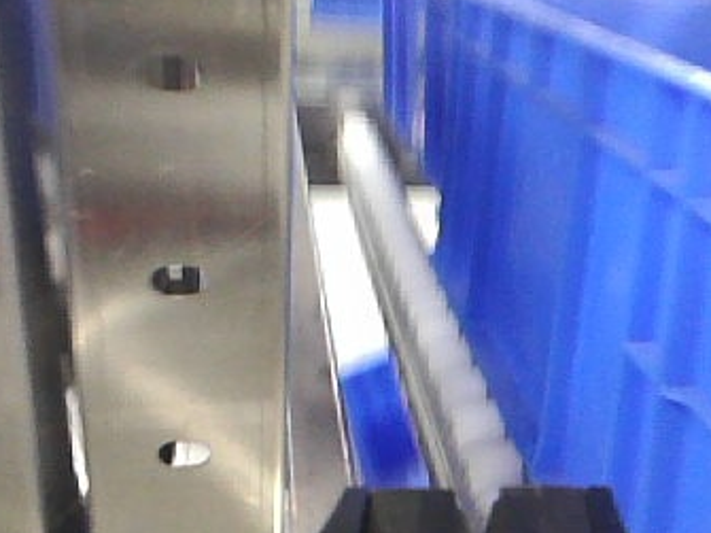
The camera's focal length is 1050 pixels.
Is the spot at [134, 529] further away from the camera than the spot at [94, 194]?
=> Yes.
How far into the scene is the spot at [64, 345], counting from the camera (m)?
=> 0.249 m.
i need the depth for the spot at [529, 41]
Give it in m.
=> 0.384 m.
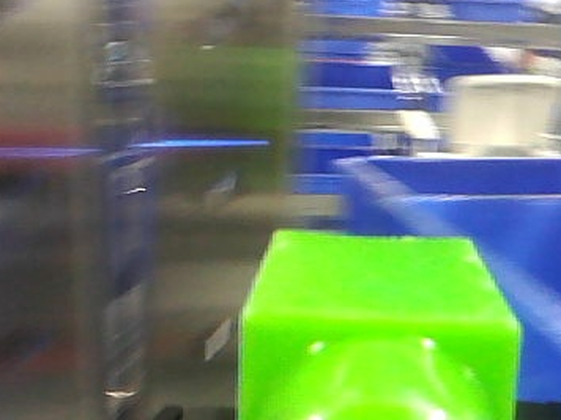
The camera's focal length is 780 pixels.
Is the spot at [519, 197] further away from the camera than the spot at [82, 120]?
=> Yes.
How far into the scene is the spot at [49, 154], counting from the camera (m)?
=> 0.225 m.
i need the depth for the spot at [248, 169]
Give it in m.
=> 0.236 m.
